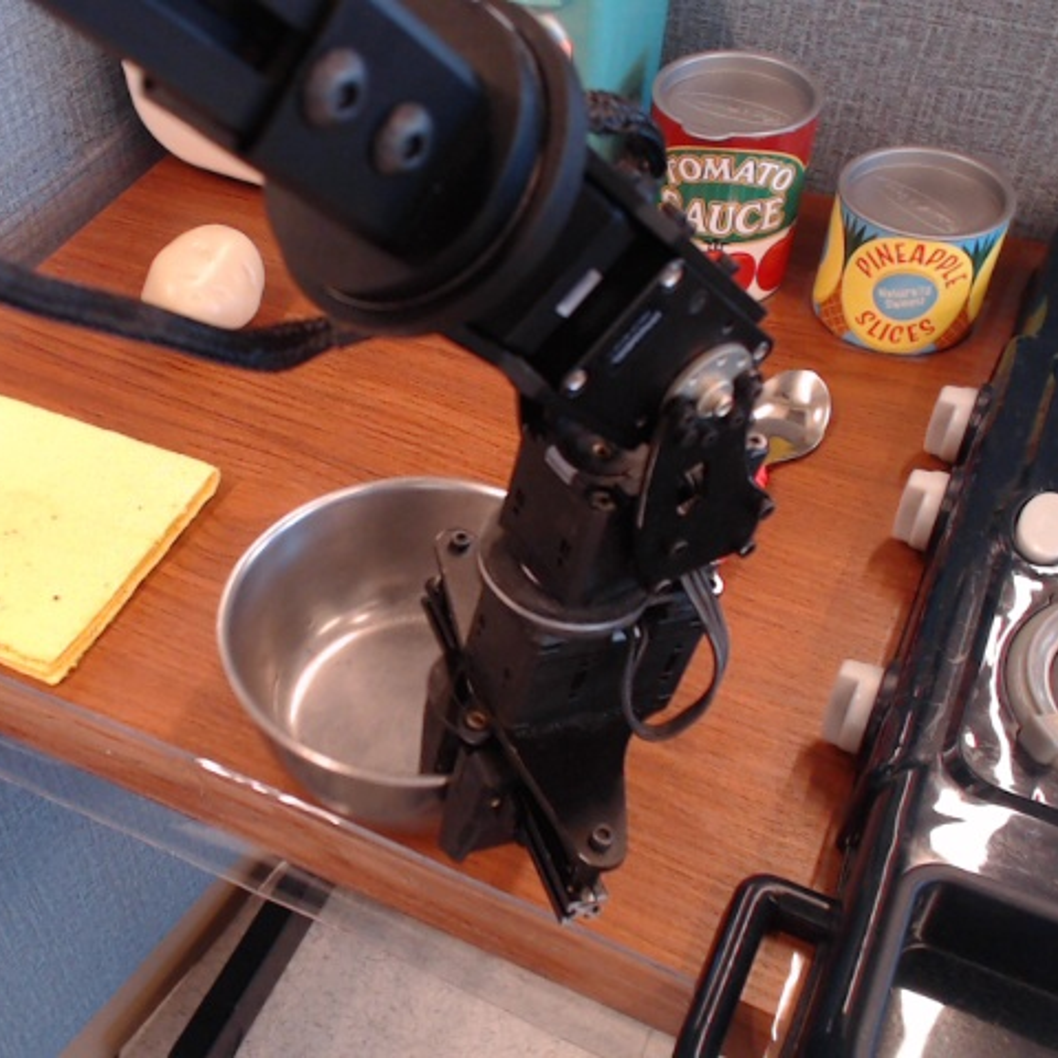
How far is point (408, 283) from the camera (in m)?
0.178
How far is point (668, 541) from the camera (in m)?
0.261
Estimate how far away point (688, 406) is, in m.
0.228
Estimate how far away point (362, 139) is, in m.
0.158
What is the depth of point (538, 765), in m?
0.306
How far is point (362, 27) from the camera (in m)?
0.149
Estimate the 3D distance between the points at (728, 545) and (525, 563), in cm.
4.2
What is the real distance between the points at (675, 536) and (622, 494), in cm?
1.5
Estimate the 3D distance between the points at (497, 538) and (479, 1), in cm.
13.6
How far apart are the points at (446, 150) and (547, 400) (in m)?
0.116
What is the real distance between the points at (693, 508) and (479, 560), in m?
0.050
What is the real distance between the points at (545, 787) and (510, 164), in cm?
17.1
